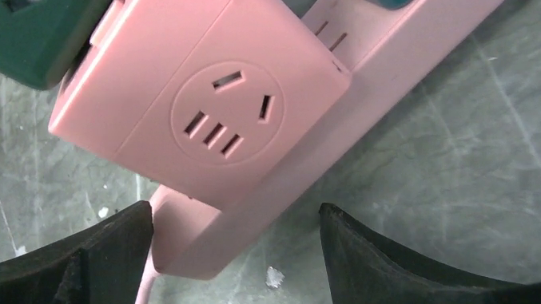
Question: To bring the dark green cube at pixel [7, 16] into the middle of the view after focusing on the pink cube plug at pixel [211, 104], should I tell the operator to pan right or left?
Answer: left

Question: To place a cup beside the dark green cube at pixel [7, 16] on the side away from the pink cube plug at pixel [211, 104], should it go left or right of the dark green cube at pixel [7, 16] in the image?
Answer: left

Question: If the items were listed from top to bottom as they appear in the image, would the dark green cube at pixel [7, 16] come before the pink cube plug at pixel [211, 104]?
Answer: yes

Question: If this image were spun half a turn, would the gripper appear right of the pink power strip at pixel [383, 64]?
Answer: yes

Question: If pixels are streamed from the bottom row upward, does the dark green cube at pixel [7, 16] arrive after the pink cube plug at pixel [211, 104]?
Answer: yes

